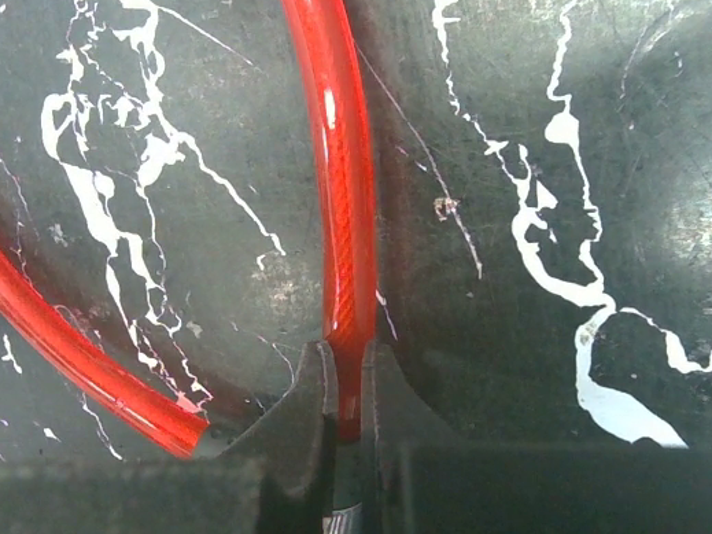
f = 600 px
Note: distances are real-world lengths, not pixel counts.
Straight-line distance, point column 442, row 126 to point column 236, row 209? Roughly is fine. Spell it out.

six centimetres

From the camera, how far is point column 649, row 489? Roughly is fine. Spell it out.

three centimetres

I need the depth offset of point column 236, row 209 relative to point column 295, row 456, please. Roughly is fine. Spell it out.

nine centimetres

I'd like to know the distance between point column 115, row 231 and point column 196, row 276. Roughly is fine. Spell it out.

three centimetres

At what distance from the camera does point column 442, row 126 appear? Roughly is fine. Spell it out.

fourteen centimetres

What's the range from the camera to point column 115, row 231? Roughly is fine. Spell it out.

nineteen centimetres

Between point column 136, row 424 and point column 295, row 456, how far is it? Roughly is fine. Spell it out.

thirteen centimetres

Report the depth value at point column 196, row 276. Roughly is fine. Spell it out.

eighteen centimetres

